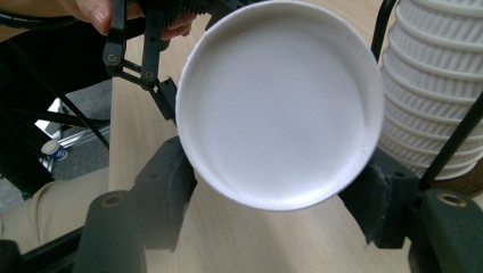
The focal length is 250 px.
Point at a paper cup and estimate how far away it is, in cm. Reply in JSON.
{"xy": [280, 97], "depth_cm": 7.5}
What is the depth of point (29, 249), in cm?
30.1
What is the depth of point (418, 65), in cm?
13.1
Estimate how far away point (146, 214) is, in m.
0.070
